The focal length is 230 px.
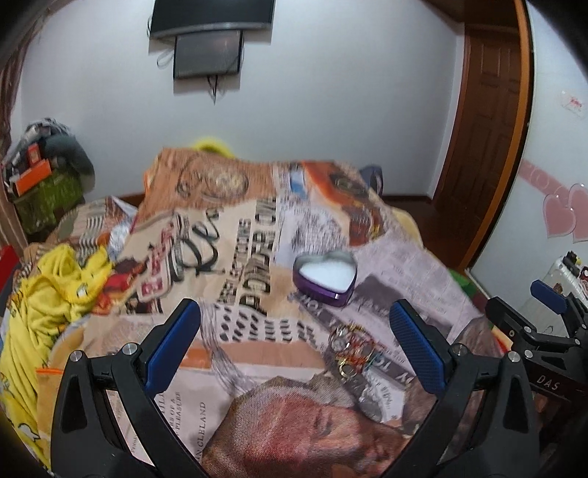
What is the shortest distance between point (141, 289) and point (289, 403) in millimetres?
277

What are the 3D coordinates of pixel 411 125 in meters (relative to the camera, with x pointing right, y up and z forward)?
(0.987, 0.948, 1.565)

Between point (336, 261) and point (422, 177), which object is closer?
point (336, 261)

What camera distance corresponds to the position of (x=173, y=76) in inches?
36.09

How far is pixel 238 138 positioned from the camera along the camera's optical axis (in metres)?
1.323

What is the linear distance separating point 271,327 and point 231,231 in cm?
21.2

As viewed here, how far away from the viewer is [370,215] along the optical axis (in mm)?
551

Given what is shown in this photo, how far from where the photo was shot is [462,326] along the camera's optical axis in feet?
0.822

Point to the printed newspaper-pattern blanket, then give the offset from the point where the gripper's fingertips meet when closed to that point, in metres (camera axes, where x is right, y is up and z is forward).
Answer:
[235, 265], offset (-0.095, -0.011, 0.225)

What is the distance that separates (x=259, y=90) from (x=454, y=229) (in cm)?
200.4

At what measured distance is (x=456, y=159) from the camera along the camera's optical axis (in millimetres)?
1622

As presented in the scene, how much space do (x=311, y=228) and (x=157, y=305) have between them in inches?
12.28

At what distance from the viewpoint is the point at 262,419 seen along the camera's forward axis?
0.482ft

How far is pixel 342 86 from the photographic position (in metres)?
1.270

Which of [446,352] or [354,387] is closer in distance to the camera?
[446,352]

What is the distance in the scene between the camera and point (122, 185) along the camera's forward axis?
122.3 centimetres

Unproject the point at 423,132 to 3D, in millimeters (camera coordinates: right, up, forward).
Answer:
(1156, 941, 1633)

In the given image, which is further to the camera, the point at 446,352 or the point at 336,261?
the point at 336,261
